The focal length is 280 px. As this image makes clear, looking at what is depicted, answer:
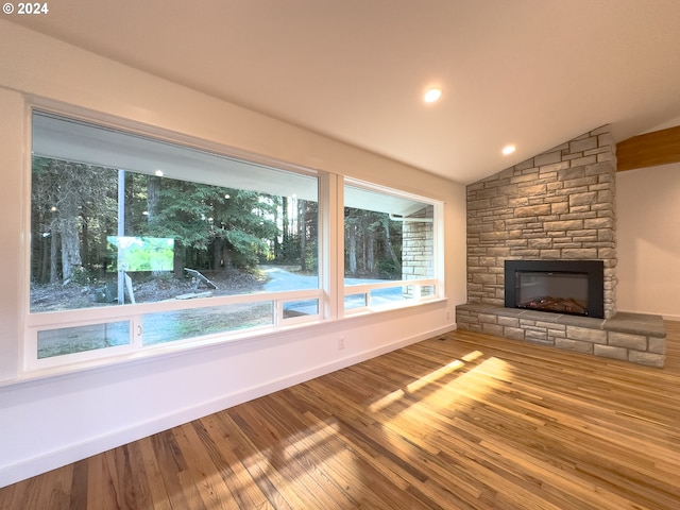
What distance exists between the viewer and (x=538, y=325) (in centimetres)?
400

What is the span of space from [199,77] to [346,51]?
1.09 metres

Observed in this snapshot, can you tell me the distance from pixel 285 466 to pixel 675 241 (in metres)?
7.07

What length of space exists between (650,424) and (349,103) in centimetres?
346

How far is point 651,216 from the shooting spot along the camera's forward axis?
5.05 metres

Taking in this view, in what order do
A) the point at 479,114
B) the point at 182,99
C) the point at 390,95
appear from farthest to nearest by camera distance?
the point at 479,114 → the point at 390,95 → the point at 182,99

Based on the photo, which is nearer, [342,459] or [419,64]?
[342,459]

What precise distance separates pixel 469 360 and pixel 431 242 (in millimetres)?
1938

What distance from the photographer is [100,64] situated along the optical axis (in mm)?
1787

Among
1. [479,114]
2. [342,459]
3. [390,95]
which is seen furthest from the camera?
[479,114]

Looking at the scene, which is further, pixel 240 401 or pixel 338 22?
pixel 240 401

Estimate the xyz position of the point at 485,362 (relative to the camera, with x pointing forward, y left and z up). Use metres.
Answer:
(3.30, -1.71, -1.27)

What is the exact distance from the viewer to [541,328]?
3.97 meters

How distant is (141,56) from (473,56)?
2.40 m

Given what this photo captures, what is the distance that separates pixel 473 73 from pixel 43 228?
133 inches

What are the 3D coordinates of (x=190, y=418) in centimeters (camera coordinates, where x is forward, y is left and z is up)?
(214, 114, -124)

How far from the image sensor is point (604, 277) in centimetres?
379

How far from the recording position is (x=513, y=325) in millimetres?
4230

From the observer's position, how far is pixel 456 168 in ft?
14.0

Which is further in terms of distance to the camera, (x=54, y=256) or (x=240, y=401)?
(x=240, y=401)

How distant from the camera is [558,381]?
2801 millimetres

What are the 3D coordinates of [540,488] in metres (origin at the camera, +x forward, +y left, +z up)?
(1.51, -1.08, -1.25)

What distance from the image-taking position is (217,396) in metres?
2.28
